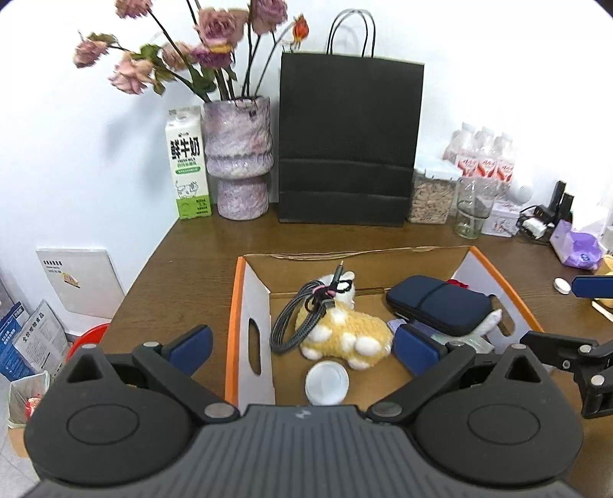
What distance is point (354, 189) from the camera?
1.732ft

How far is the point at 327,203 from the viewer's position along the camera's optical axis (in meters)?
0.541

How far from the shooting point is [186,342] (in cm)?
11.1

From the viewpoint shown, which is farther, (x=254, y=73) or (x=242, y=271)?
(x=254, y=73)

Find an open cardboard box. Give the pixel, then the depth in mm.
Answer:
[251, 302], 310 mm

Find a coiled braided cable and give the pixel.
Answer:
(295, 318)

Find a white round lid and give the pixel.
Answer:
(328, 382)

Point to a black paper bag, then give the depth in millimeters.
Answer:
(348, 145), 485 millimeters

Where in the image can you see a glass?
(471, 210)

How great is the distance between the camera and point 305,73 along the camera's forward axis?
1.372ft

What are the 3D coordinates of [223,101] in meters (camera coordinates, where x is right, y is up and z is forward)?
(-0.138, 0.265, 0.425)

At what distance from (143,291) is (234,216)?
24.6 centimetres

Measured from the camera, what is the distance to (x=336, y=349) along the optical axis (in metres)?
0.276

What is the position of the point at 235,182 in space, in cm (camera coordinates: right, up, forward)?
(-13.1, 14.1, 52.3)

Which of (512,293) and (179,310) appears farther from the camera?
(179,310)

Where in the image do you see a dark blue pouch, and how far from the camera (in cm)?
(440, 301), 29.9 cm

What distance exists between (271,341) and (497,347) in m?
0.282

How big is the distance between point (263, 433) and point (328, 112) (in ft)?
1.631

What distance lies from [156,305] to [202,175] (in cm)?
28.7

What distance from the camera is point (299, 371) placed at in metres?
0.288

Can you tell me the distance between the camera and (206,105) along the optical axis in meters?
0.442

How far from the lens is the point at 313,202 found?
0.542m

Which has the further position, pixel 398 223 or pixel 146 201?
pixel 146 201
